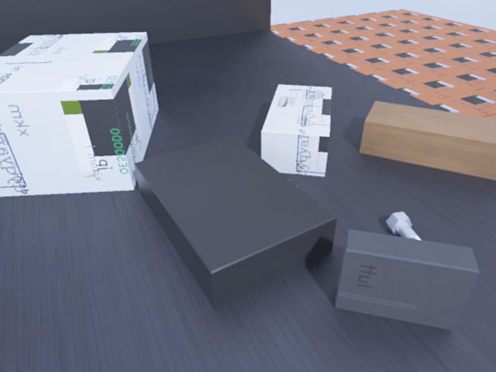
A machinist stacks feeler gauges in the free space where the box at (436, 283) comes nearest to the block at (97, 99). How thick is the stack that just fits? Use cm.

16.7

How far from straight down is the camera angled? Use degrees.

55

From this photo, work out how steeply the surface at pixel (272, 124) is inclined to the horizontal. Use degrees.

0

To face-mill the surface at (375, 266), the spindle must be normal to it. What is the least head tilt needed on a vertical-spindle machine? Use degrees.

90

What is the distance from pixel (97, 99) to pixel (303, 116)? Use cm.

15.7

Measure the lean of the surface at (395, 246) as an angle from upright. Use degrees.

90

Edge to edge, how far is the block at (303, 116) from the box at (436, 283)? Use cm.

11.1

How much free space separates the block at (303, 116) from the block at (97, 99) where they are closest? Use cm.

9.9

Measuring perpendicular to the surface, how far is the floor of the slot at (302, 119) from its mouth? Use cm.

0.4

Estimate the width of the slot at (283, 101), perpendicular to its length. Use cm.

0.8

